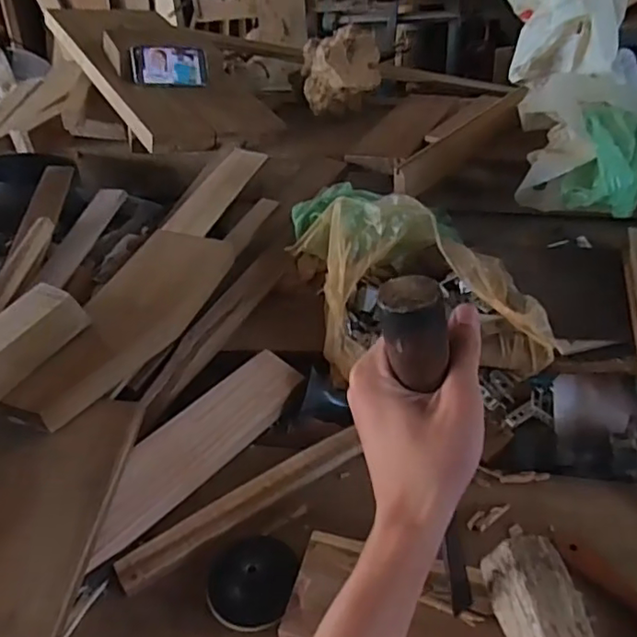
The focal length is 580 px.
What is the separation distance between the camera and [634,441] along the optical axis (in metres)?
0.60

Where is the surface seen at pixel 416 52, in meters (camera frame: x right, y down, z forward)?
(0.415, -1.124, 2.463)

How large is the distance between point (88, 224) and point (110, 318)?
23.6 centimetres

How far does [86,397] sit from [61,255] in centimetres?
28.0

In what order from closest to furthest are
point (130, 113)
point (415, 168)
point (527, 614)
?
point (527, 614) → point (415, 168) → point (130, 113)

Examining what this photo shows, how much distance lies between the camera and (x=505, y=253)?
0.85 metres

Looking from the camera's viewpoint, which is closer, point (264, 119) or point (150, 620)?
point (150, 620)

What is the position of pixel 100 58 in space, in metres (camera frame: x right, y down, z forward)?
(-0.439, -0.524, 1.174)

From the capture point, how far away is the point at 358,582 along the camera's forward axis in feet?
0.97

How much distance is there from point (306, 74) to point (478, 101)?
1.145ft

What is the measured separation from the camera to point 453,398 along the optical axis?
31.2 centimetres

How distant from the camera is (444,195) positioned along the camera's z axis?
1.08 m

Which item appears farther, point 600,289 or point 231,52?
point 231,52

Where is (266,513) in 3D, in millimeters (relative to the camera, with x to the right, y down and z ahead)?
(-54, 202, 603)

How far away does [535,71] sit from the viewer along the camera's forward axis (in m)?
0.97

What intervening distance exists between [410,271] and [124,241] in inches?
16.91

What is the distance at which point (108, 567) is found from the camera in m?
0.57

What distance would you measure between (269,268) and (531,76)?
563 millimetres

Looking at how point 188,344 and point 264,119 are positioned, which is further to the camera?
point 264,119

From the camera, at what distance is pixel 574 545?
21.99 inches

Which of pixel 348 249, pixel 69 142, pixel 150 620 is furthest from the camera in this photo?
pixel 69 142

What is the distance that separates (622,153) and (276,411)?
21.90 inches

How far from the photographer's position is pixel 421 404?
12.56 inches
